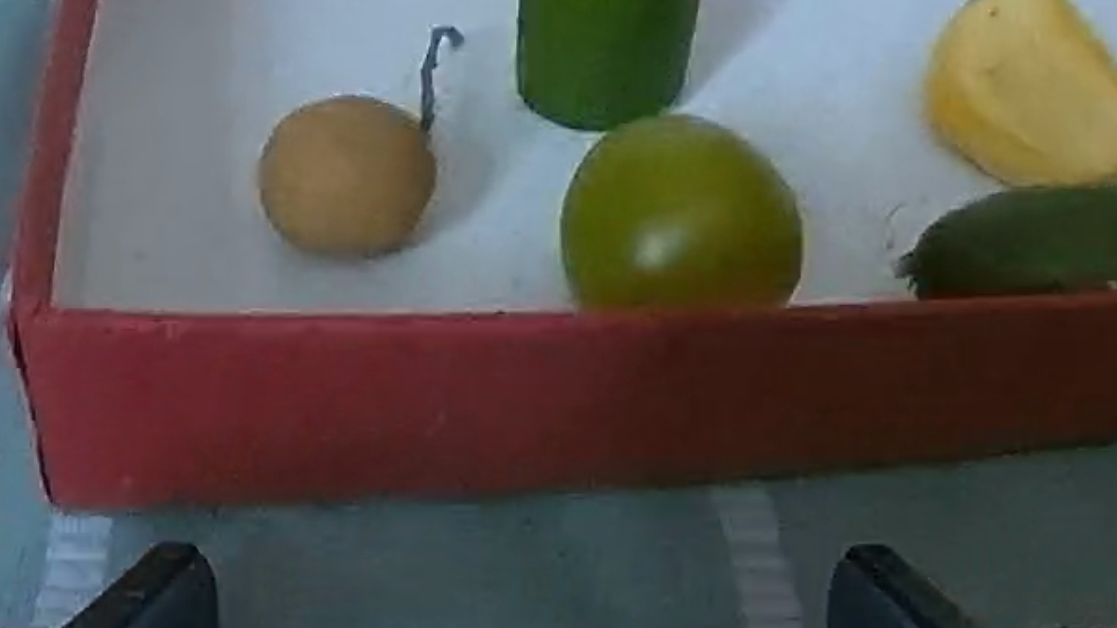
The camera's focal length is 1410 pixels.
Operator: Along the camera's left-right direction, which way would the upright cucumber stub have to move to get closer to the brown round fruit near <348, 176>: left or right?
Robot: left
Operator: If a robot asked for the item further right, in the camera's view, chose wrongly, which did it take, the brown round fruit near <348, 176> or the upright cucumber stub?
Robot: the brown round fruit
